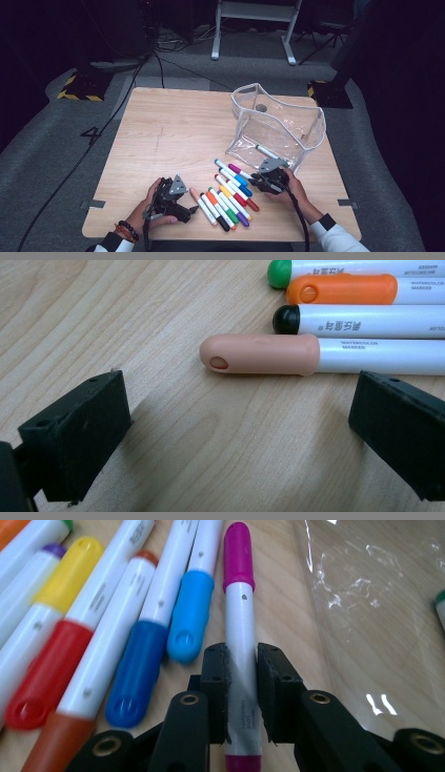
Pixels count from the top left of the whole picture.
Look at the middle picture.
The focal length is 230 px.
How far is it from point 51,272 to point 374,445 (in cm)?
17.4

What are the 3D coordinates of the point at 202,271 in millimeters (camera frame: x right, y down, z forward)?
(-11, -64, 126)

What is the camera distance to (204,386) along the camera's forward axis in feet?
0.328

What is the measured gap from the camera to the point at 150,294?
11.9cm

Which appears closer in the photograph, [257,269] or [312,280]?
[312,280]

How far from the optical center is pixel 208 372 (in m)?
0.103

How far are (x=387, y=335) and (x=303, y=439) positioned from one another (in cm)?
5.9

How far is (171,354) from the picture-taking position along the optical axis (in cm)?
10.6

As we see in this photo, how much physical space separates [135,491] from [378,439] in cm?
8.6

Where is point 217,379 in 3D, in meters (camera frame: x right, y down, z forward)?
(-0.002, -0.003, 0.102)

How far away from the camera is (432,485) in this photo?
0.191 feet

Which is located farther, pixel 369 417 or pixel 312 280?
pixel 312 280

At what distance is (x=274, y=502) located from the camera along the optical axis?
0.083 m

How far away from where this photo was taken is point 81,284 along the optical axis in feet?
0.399

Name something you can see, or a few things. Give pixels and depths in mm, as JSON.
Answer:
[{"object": "peach-capped marker", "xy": [273, 354], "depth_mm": 89}]

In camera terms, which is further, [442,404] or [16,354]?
[16,354]

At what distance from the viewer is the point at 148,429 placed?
0.305 ft

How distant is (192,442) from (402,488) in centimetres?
8.2
